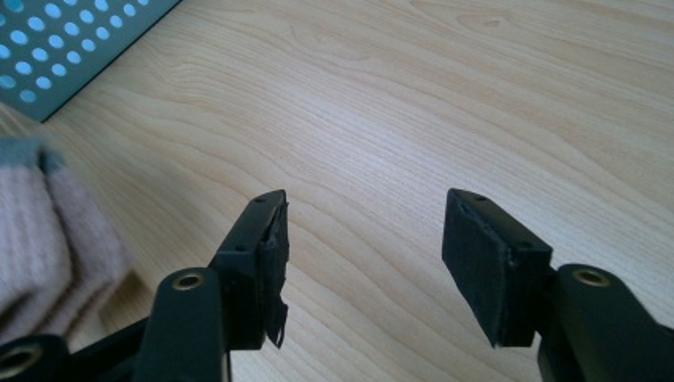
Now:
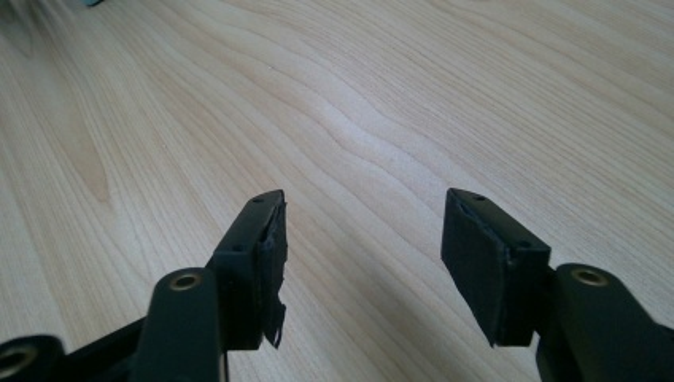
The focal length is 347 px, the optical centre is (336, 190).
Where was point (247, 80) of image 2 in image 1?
[179, 165]
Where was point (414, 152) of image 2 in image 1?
[317, 203]
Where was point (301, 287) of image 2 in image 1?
hidden
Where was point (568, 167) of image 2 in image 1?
[440, 193]
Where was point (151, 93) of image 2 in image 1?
[102, 190]
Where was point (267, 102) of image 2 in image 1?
[197, 182]
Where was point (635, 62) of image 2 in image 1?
[486, 92]
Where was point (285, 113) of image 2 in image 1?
[212, 189]
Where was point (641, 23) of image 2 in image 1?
[488, 57]
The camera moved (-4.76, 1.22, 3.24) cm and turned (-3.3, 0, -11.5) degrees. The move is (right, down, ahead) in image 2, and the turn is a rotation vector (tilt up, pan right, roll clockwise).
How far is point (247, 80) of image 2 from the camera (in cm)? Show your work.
Same point in image 1: (179, 165)
Lens distortion: small
With the camera's turn undone = (179, 165) rotated by (3.3, 0, 11.5) degrees = (188, 114)
Shift in x = 188 − 247 = -59 px
Pixels from centre = 188 − 336 = -148 px
Depth = (focal length × move right − pixels from centre × move ahead) / shift = (347 × (-4.76) − (-148) × 3.24) / (-59) = (-1651.72 − (-479.52)) / (-59) = -1172.2 / (-59) = 19.9 cm
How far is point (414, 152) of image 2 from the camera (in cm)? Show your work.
Same point in image 1: (317, 203)
Lens distortion: small
With the camera's turn undone = (317, 203) rotated by (3.3, 0, 11.5) degrees = (317, 179)
Shift in x = 317 − 414 = -97 px
Pixels from centre = 317 − 336 = -19 px
Depth = (focal length × move right − pixels from centre × move ahead) / shift = (347 × (-4.76) − (-19) × 3.24) / (-97) = (-1651.72 − (-61.56)) / (-97) = -1590.16 / (-97) = 16.4 cm
